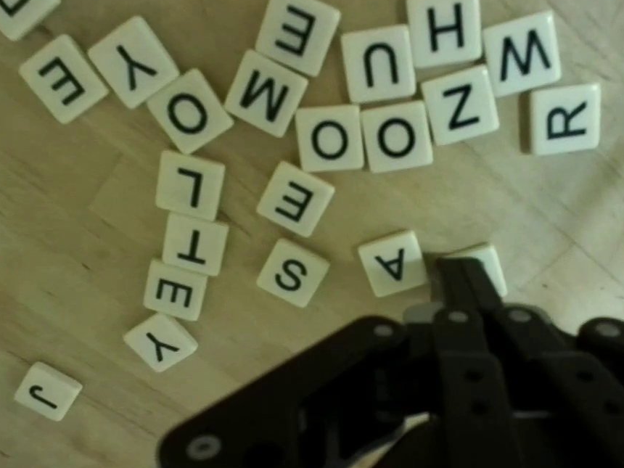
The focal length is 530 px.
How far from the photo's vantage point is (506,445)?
75mm

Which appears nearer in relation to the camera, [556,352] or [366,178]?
[556,352]

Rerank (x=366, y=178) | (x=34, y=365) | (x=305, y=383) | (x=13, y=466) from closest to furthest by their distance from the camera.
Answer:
(x=305, y=383) → (x=366, y=178) → (x=34, y=365) → (x=13, y=466)

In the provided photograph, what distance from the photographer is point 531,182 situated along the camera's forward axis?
157 mm

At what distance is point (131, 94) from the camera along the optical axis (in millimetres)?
157

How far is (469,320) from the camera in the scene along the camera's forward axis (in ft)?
0.404

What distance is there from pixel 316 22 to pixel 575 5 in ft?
0.228

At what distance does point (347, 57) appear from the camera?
5.75 inches

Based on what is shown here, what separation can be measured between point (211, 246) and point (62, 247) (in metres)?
0.051

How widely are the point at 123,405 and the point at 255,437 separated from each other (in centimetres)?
13.8

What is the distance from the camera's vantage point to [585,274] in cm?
16.6

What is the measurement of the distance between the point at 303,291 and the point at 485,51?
9.2 centimetres

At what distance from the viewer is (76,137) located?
0.169 m

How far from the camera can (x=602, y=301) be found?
16.9 centimetres

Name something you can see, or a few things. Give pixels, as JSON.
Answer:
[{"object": "cream letter tile", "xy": [492, 268]}]

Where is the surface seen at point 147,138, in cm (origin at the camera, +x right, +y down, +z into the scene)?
(-4.9, -2.9, 16.6)

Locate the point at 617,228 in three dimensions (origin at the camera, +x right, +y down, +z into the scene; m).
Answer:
(0.096, -0.002, 0.159)

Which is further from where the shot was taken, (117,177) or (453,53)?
(117,177)
